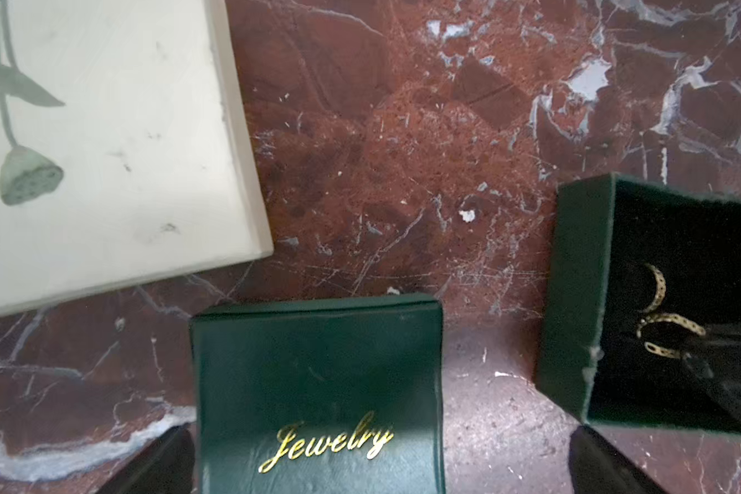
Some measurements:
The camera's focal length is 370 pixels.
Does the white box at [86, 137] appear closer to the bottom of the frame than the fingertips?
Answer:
No.
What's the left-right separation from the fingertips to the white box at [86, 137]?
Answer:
Left: 8.2 centimeters.
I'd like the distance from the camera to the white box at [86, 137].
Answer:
10.2 centimeters.
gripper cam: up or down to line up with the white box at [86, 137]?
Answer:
Up.
